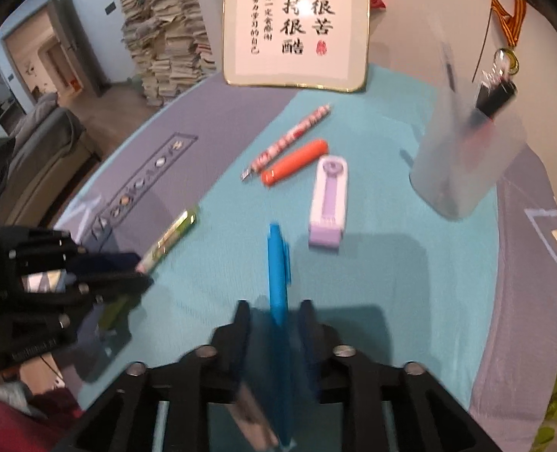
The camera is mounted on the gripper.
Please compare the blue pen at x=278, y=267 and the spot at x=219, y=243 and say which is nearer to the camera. blue pen at x=278, y=267
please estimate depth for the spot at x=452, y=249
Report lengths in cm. 14.5
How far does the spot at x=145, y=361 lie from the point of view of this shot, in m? 0.121
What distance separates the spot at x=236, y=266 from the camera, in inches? 6.1
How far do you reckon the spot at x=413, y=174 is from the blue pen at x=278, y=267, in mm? 141
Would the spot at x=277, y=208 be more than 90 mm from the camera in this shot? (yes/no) yes
